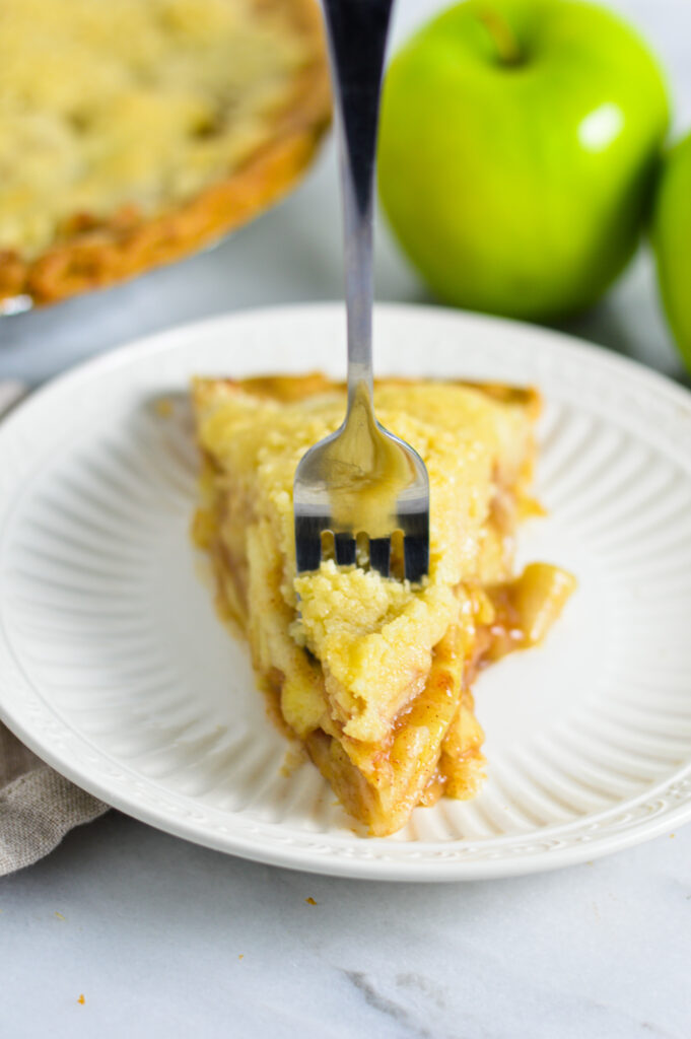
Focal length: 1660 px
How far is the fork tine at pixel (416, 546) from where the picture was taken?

32.8 centimetres.

